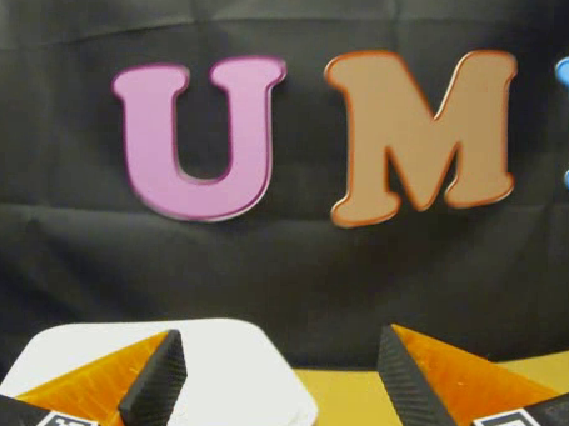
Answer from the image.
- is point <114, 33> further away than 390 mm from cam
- yep
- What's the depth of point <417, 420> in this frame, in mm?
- 101 mm
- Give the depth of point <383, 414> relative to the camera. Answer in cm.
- 51.6 cm
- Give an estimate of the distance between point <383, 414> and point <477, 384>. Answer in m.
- 0.512 m
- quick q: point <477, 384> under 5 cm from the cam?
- nope
